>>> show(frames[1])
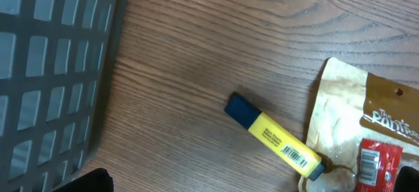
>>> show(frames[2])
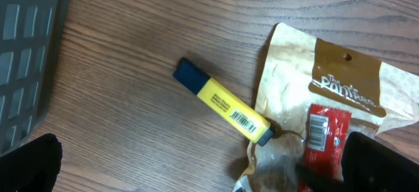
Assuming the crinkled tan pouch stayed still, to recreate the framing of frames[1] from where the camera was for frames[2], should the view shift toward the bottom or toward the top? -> Toward the top.
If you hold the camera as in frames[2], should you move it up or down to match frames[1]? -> Up.
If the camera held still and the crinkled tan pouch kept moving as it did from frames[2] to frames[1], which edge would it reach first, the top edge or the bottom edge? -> The bottom edge.
